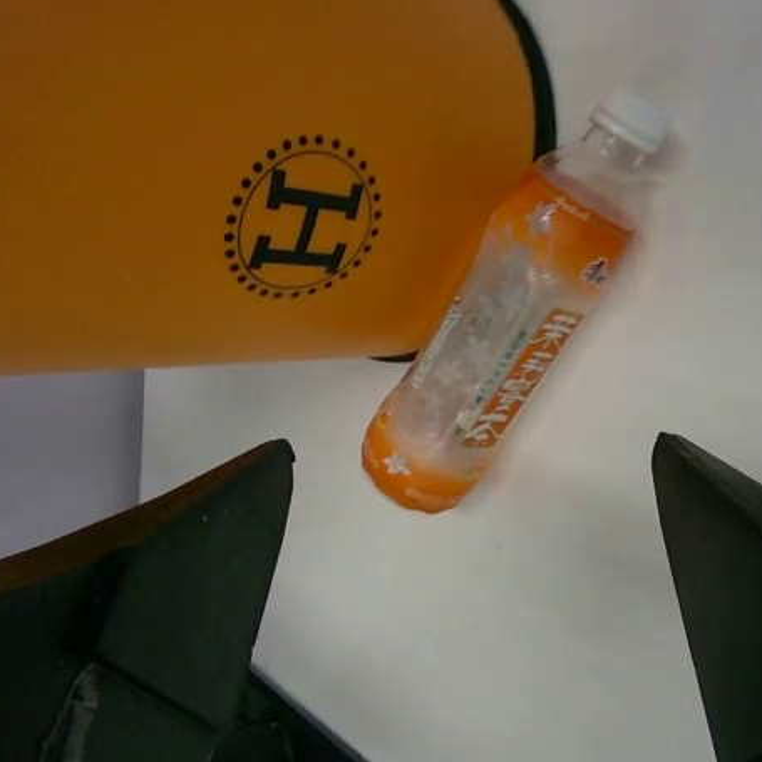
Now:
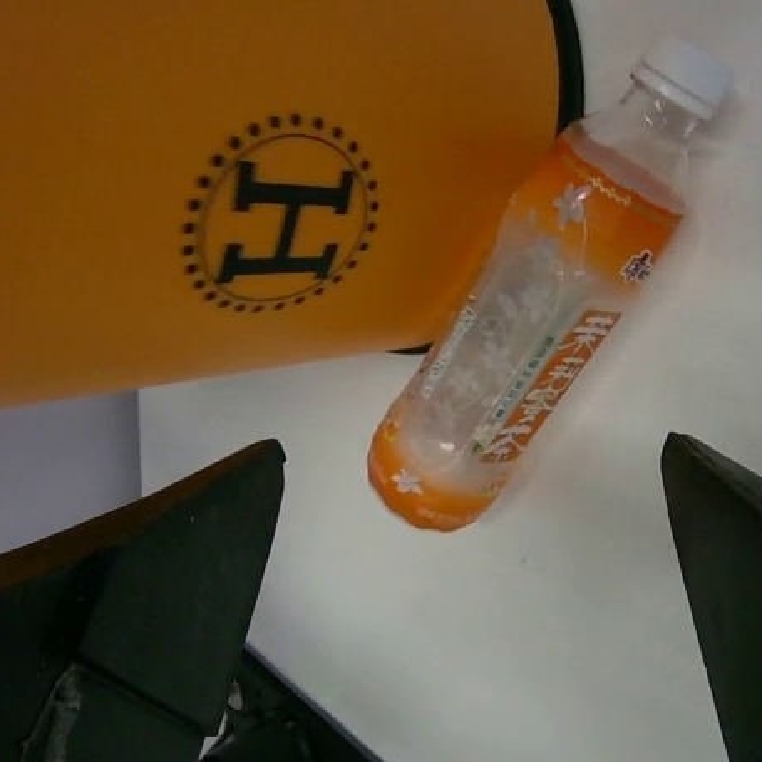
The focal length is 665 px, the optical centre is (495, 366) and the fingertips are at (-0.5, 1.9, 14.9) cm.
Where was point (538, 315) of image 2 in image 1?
[513, 313]
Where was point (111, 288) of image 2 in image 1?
[167, 263]
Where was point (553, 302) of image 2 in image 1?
[525, 301]
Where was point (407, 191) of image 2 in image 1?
[405, 205]
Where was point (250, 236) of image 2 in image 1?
[277, 231]
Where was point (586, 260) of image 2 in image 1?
[553, 265]
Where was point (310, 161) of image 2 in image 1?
[328, 173]
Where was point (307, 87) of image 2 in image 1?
[327, 113]
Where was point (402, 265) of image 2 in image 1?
[398, 268]
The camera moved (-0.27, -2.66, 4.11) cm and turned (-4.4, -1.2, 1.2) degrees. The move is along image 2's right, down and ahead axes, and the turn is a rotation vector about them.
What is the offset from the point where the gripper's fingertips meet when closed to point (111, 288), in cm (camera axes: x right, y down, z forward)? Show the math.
Match in image 1: (167, 263)
Lens distortion: small
With the camera's turn undone = (167, 263) rotated by (4.4, 1.2, -1.2) degrees = (177, 218)
Shift in y = 218 - 288 = -70 px
Pixels from centre = 218 - 366 = -148 px
Depth = (focal length * move down - pixels from centre * move ahead) / shift = (665 * (-2.66) - (-148) * 4.11) / (-70) = (-1768.9 - (-608.28)) / (-70) = -1160.62 / (-70) = 16.6 cm
Right of the camera = (x - centre x) * depth / focal length = (111 - 495) * 16.6 / 665 = -9.6 cm
Down from the camera = (y - centre y) * depth / focal length = (288 - 366) * 16.6 / 665 = -1.9 cm
Offset = (right, down, depth) - fingertips = (-9.6, -1.9, 16.6) - (-0.5, 1.9, 14.9) = (-9.1, -3.8, 1.7) cm
Would closing now pinch that exact spot? no
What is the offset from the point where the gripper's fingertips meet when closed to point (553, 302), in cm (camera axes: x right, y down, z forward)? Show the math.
Match in image 1: (525, 301)
Lens distortion: small
With the camera's turn undone = (525, 301) rotated by (4.4, 1.2, -1.2) degrees = (537, 248)
Shift in y = 248 - 302 = -54 px
Pixels from centre = 248 - 366 = -118 px
Depth = (focal length * move down - pixels from centre * move ahead) / shift = (665 * (-2.66) - (-118) * 4.11) / (-54) = (-1768.9 - (-484.98)) / (-54) = -1283.92 / (-54) = 23.8 cm
Right of the camera = (x - centre x) * depth / focal length = (553 - 495) * 23.8 / 665 = 2.1 cm
Down from the camera = (y - centre y) * depth / focal length = (302 - 366) * 23.8 / 665 = -2.3 cm
Offset = (right, down, depth) - fingertips = (2.1, -2.3, 23.8) - (-0.5, 1.9, 14.9) = (2.6, -4.2, 8.9) cm
Would closing now pinch that exact spot? no
